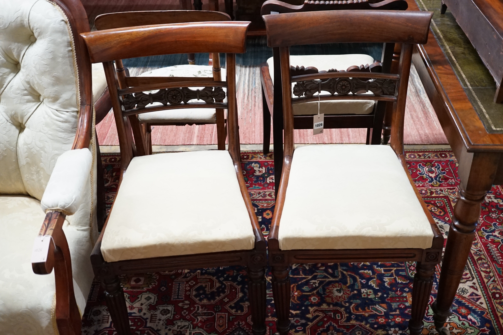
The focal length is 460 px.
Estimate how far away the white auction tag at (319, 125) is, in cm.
169.9
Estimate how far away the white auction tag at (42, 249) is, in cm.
115.6
